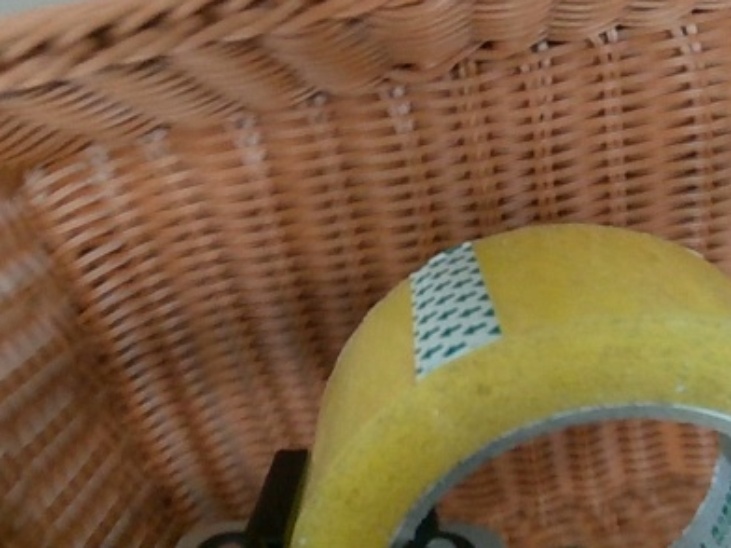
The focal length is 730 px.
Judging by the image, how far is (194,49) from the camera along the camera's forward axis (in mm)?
152

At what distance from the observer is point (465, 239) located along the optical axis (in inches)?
8.93

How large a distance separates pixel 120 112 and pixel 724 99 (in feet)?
0.566

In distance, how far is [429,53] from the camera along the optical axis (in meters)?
0.187

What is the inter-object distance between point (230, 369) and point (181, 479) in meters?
0.051

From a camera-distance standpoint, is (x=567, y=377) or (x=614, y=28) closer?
(x=567, y=377)

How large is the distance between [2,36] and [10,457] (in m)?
0.127

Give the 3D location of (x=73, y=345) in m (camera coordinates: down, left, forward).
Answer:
(0.023, 0.094, 0.239)

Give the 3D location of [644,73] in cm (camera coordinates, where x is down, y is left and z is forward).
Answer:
(-5.9, -8.2, 20.4)

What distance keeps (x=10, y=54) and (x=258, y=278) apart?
0.103 metres

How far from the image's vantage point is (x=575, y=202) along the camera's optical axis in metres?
0.221

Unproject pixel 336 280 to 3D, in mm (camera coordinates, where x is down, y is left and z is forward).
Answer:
(2, 9, 233)

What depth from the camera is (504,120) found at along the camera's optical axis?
20.9cm

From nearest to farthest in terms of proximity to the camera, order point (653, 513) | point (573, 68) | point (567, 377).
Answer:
point (567, 377) → point (573, 68) → point (653, 513)

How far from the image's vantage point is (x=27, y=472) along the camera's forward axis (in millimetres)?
223

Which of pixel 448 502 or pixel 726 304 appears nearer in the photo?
pixel 726 304

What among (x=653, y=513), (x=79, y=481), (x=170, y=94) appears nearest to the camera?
(x=170, y=94)

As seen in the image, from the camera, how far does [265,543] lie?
5.01 inches

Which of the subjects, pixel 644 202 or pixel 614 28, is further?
pixel 644 202

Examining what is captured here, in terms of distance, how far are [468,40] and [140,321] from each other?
138mm

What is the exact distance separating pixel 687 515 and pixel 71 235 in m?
0.234

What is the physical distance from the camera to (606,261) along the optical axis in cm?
12.8

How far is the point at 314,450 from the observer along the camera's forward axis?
14.5 centimetres
